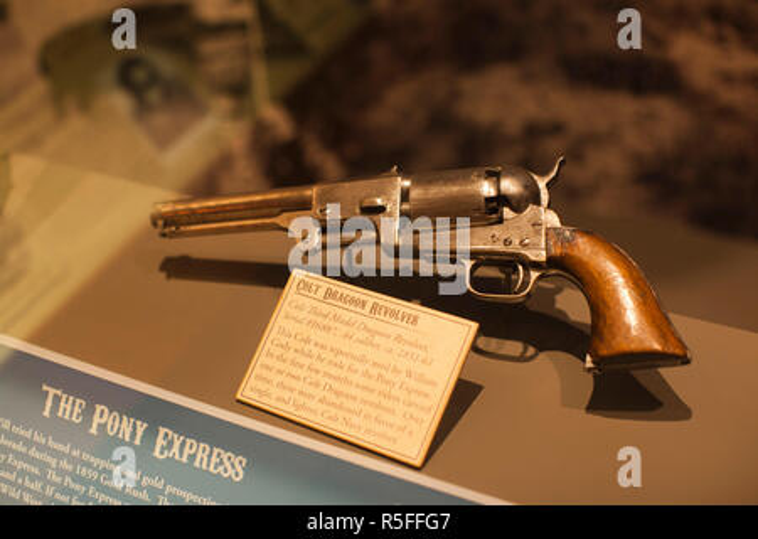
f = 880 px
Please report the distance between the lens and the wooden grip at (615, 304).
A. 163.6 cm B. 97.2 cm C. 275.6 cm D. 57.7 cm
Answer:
D.
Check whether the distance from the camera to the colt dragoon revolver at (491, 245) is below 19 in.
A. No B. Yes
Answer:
A.
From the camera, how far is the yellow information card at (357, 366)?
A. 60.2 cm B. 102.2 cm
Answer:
A.
